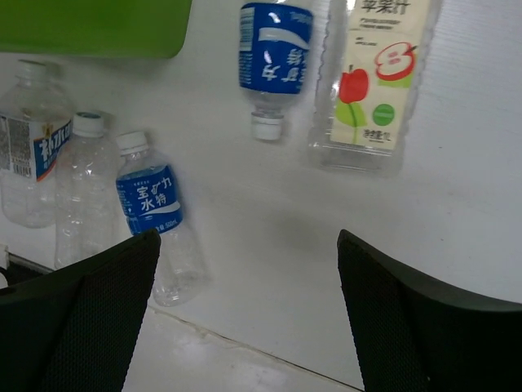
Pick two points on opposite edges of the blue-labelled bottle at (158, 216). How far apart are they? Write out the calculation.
Physical size ≈ 6.2 cm
Edges: (129, 227), (181, 208)
Size in pixels = √((181 − 129)² + (227 − 208)²) = 55 px
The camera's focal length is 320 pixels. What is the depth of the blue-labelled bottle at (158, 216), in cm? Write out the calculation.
Depth = focal length × physical size ÷ size in pixels = 320 × 6.2 ÷ 55 = 36.1 cm
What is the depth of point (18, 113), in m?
0.347
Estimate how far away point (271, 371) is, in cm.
46.6
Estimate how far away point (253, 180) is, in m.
0.378
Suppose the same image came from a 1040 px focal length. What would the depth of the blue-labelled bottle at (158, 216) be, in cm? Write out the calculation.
Depth = focal length × physical size ÷ size in pixels = 1040 × 6.2 ÷ 55 = 117.2 cm
